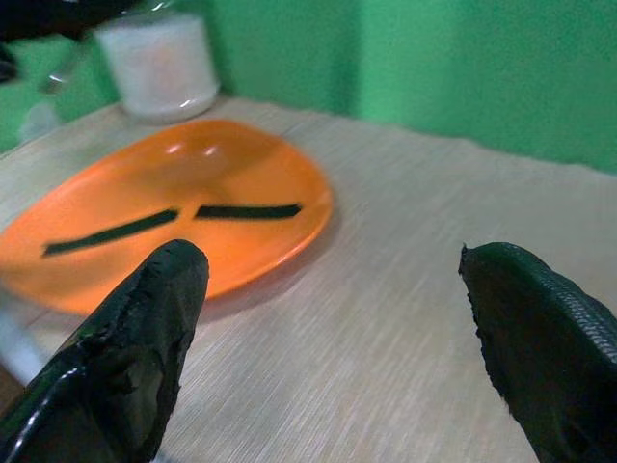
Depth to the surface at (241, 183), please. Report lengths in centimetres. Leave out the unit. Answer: 30.4
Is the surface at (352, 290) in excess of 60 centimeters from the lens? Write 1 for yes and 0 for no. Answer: 0
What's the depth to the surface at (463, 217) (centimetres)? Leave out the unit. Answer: 26.8
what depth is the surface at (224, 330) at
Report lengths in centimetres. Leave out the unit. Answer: 21.1
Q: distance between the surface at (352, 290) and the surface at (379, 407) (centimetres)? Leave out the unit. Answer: 6.8
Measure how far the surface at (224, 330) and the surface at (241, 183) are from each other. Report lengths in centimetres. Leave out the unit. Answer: 12.9
